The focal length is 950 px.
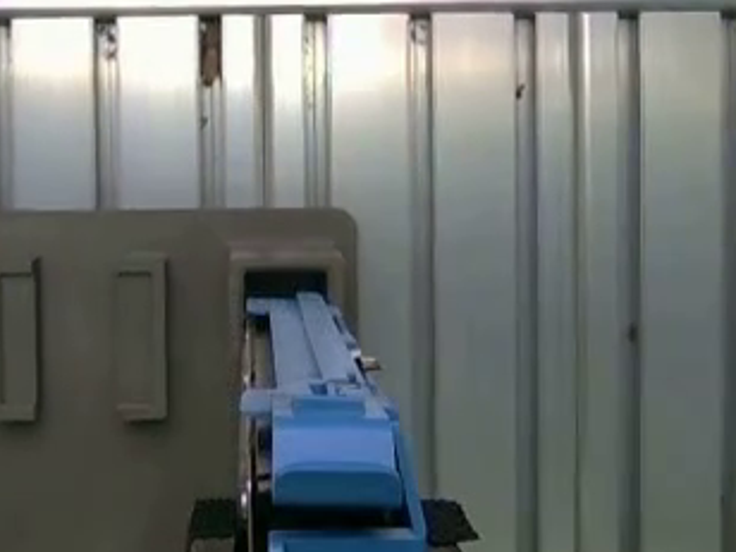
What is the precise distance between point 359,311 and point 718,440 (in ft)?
0.491

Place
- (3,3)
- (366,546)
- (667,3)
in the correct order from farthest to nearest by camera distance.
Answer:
1. (667,3)
2. (3,3)
3. (366,546)

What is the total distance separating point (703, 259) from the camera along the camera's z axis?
384 millimetres

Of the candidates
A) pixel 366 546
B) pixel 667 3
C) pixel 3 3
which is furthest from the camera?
pixel 667 3

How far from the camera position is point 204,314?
1.155ft

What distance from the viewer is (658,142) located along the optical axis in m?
0.377

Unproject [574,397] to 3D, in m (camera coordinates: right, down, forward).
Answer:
(0.079, 0.046, 0.384)

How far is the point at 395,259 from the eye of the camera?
0.369 m

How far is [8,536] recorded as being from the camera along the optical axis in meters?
0.355

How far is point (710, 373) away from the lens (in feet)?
1.279

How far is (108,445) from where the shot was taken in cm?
35.4

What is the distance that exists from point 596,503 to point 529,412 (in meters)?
0.045

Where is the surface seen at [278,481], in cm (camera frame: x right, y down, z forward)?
(-1.3, 2.8, 13.3)

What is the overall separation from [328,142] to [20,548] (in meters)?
0.193

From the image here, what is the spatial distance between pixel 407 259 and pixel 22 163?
15.1 cm

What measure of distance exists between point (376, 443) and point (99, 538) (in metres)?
0.257

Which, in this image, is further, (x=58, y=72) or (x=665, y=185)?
(x=665, y=185)

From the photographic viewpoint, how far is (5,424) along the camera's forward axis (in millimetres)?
348

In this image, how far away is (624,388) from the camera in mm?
388

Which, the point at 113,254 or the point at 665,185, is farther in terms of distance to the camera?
the point at 665,185

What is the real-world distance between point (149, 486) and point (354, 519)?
240 mm

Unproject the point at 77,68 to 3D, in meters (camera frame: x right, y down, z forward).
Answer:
(-0.110, -0.079, 0.345)

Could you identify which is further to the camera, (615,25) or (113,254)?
(615,25)
